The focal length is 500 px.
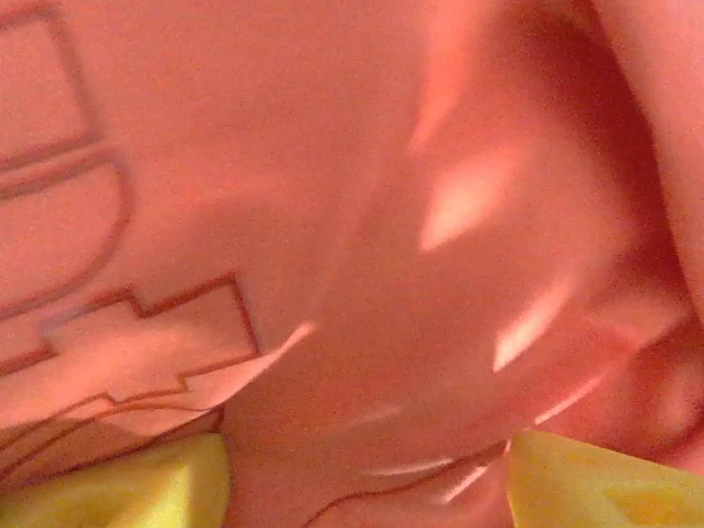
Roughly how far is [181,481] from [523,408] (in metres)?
0.061

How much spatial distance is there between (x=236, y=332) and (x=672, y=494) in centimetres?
6.6

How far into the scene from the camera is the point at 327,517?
93 mm

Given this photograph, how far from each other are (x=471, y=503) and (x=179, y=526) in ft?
0.185

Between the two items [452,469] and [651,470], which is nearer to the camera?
[651,470]

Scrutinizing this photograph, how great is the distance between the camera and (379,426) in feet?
0.289

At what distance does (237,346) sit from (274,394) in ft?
0.040

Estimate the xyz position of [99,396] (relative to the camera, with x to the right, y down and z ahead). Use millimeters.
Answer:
(-36, 19, 71)

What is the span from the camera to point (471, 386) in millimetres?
87

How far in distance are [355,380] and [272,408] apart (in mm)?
15

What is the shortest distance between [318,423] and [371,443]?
1.1cm

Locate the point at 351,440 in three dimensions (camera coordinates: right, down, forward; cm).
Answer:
(0.0, 3.1, 8.8)

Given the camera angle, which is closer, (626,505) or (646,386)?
(626,505)

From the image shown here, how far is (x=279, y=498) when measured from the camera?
0.297ft

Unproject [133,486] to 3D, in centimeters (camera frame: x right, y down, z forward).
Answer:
(-3.1, 3.2, 7.0)

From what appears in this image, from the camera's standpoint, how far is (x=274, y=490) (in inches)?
3.54

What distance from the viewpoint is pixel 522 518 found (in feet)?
0.281

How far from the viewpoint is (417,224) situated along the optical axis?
7.6 cm

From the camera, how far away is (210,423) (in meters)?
0.082

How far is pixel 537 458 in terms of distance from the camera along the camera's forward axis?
0.260ft

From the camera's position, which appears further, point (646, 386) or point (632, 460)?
point (646, 386)
